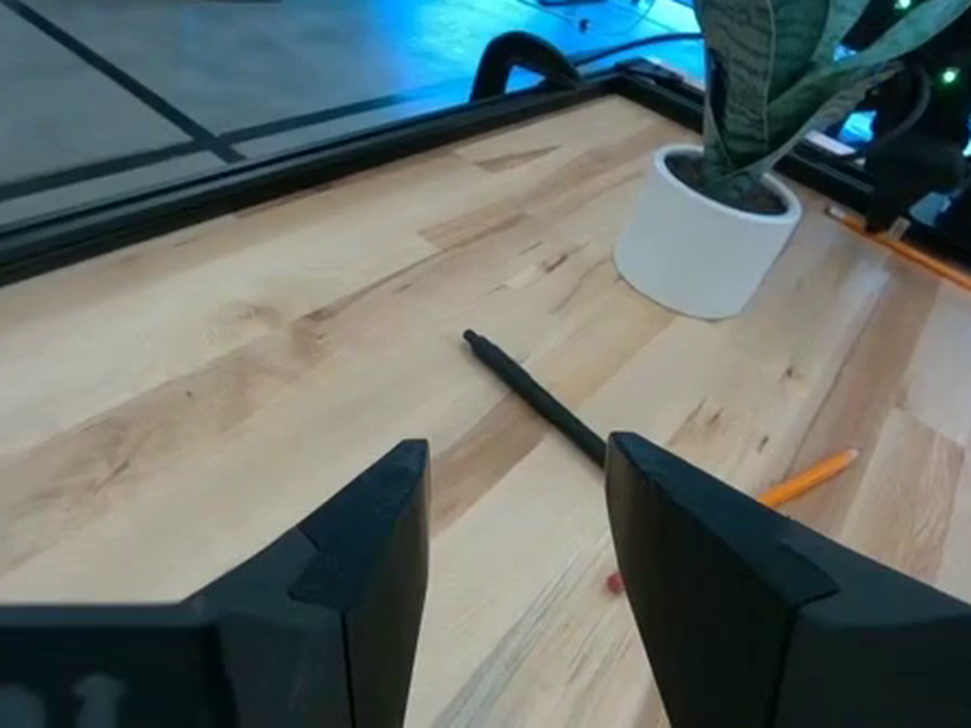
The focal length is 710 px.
> For the potted plant at (x=707, y=235) to be kept by the crop, which half of the frame should be trimmed off, right or left?
Left.
> Suppose a grasp at the current spot misses the orange pencil at (x=802, y=481). Seen from the camera, which side of the empty grasp is the orange pencil at (x=802, y=481) on, right or left?
Right.
